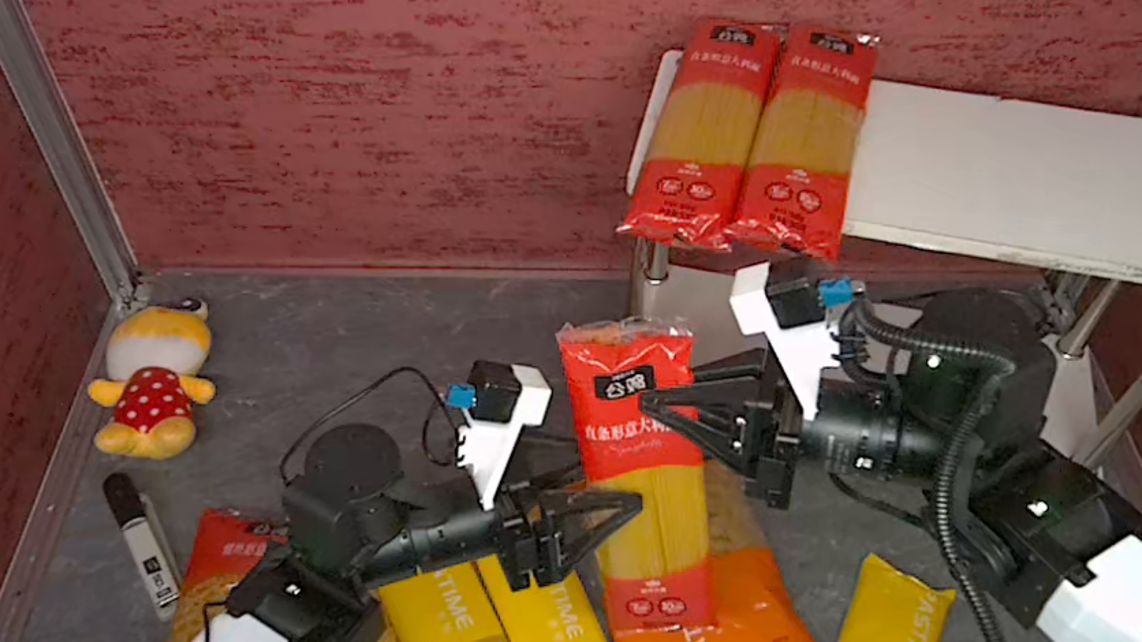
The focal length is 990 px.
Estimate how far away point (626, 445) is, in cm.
65.3
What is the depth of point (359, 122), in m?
1.09
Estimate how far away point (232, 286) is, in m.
1.22
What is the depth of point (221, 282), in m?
1.22
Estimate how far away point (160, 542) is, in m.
0.97
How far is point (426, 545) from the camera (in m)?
0.64
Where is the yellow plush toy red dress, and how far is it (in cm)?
(155, 385), 104.4 cm
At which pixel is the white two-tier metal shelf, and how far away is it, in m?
(1068, 197), 1.327 m
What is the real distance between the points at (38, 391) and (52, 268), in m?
0.14
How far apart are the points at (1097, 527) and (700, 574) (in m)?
0.29
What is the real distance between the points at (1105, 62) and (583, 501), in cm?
79.3
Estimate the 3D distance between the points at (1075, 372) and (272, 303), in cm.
92.4
